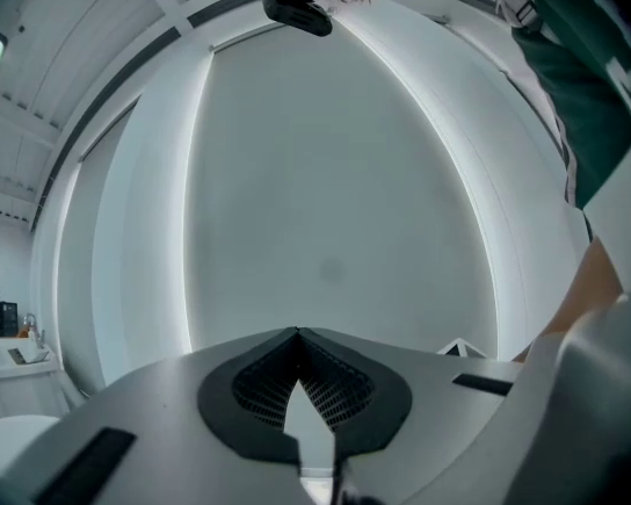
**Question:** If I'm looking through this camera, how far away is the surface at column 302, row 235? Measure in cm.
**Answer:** It's roughly 37.8 cm from the lens.

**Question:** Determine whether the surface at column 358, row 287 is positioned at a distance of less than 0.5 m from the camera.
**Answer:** Yep.

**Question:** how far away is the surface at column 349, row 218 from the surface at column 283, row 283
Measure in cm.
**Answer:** Around 19.9 cm.

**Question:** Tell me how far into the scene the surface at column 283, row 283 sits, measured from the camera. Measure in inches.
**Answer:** I'd say 14.5 in.

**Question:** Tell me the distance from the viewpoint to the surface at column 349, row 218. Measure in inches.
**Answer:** It's 14.6 in away.

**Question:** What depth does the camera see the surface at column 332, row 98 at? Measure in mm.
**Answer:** 425 mm, roughly.

